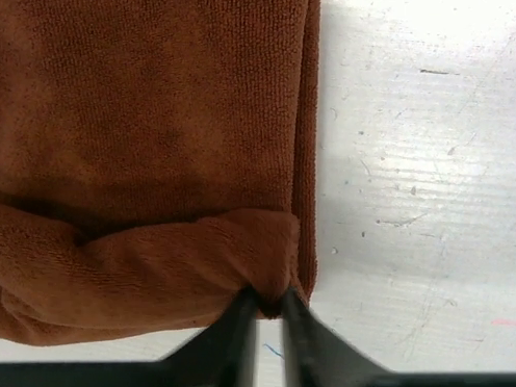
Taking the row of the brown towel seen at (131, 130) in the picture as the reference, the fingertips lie below it.
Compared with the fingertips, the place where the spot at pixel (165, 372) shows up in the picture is lower.
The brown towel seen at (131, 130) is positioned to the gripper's left.
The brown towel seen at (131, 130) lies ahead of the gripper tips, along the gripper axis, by 4.8 cm.
